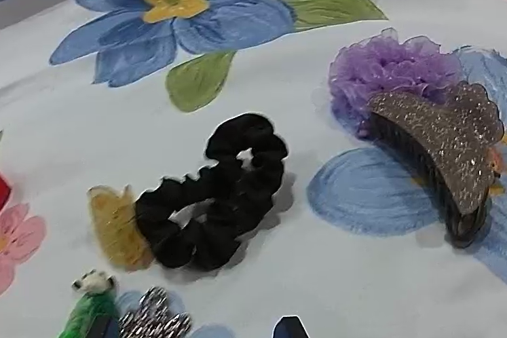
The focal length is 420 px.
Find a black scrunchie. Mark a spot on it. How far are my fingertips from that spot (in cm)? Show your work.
Where the fingertips would meet: at (195, 333), depth: about 12.9 cm
Black scrunchie: at (238, 194), depth: about 20.1 cm
Forward = object depth - fingertip depth = 20.1 - 12.9 = 7.2 cm
Right of the fingertips: about 2.1 cm
Down from the fingertips: about -4.8 cm
Total distance = sqrt(forward^2 + right^2 + down^2) = sqrt(7.2^2 + 2.1^2 + (-4.8)^2) = 8.9 cm
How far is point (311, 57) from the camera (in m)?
0.27
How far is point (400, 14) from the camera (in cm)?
27.3
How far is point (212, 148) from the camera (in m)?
0.22
